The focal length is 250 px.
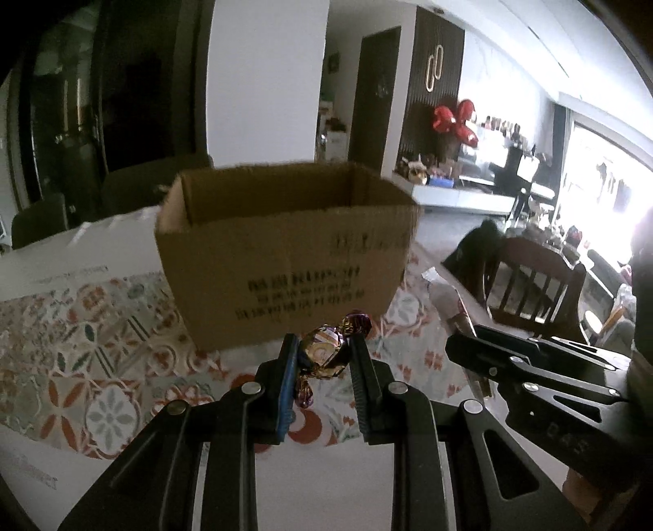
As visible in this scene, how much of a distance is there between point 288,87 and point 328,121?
2.57 m

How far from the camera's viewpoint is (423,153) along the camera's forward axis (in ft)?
7.38

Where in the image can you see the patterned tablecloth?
(81,368)

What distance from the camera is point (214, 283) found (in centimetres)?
18.5

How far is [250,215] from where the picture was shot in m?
0.30

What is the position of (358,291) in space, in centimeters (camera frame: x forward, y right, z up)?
(25.2, 3.5, -1.4)

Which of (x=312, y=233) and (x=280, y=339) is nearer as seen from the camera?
(x=312, y=233)

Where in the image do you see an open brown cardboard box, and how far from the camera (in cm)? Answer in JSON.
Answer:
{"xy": [285, 253], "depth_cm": 19.1}

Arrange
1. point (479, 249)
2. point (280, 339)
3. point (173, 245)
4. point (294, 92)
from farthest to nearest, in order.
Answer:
point (294, 92), point (479, 249), point (280, 339), point (173, 245)

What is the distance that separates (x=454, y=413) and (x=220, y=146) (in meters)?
1.38

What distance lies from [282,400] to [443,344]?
26.0cm

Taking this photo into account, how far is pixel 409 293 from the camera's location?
345mm

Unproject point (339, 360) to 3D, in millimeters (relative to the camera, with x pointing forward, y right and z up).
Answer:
(110, 7, -37)

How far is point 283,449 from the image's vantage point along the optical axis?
0.573 ft

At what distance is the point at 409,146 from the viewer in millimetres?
2173

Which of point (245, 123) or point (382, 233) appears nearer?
point (382, 233)

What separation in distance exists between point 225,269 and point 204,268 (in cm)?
1.6

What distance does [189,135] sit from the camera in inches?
42.35

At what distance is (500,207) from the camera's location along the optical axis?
2598 millimetres
